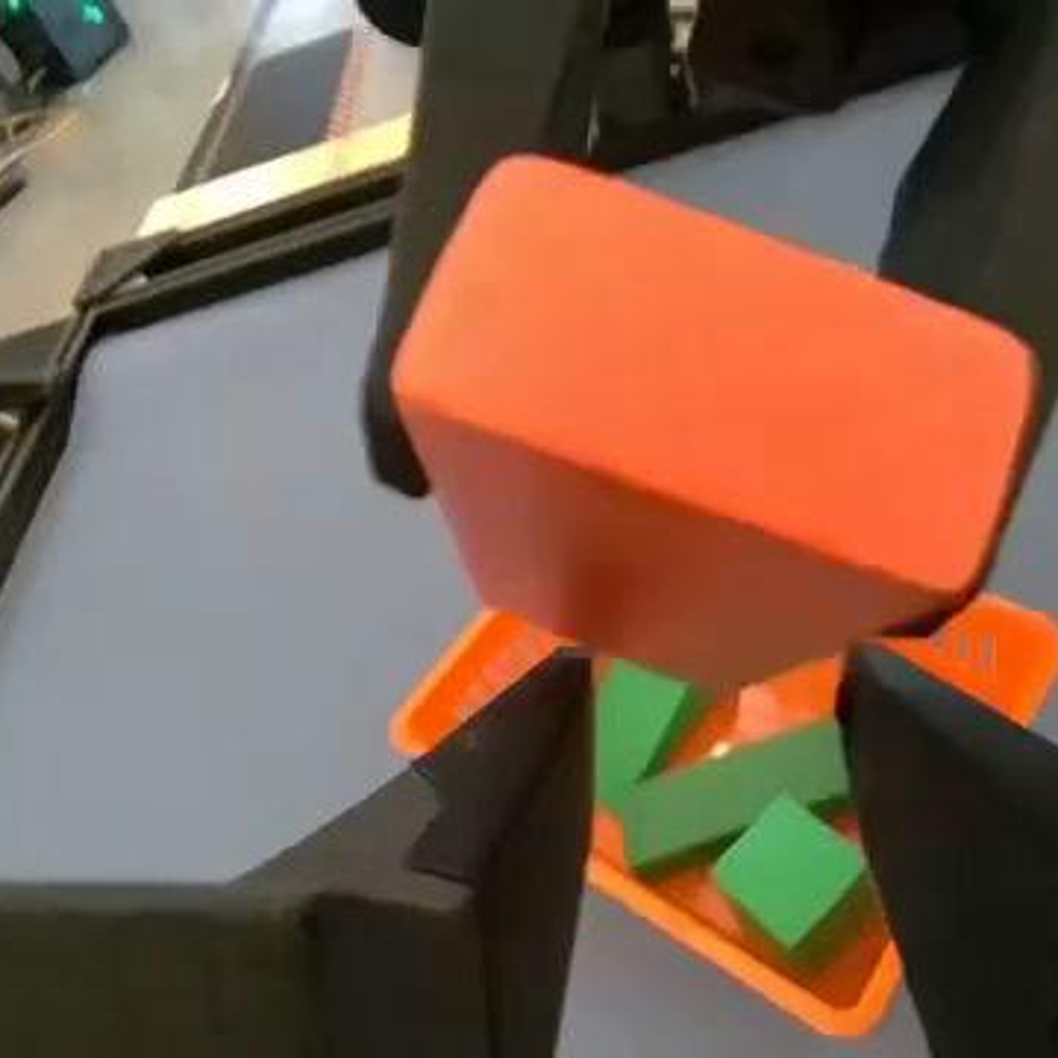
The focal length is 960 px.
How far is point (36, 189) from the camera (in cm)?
319.8
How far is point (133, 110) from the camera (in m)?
3.439
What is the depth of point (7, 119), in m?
3.663
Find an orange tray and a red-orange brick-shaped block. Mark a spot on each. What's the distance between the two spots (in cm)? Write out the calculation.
Orange tray: at (997, 650), depth ≈ 24.6 cm
Red-orange brick-shaped block: at (718, 424), depth ≈ 5.3 cm
Gap in the image plane ≈ 9.7 cm
Depth gap = 24.6 - 5.3 = 19.3 cm
Straight-line distance = √(gap in the image plane² + depth gap²) = √(9.7² + 19.3²) = 21.6 cm
